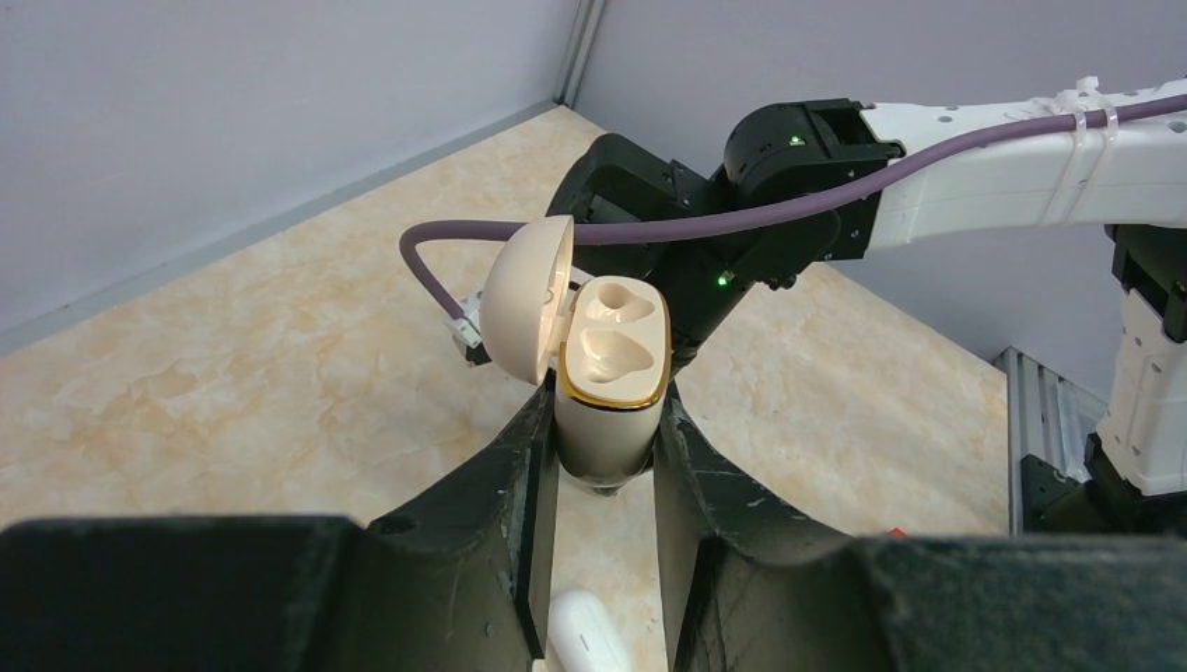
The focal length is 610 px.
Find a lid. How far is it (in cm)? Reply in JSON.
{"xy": [525, 287], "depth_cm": 11.6}
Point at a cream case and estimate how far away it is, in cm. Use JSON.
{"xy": [608, 336], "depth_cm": 12.5}
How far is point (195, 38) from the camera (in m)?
0.416
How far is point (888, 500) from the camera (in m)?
0.551
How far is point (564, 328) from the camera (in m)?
0.126
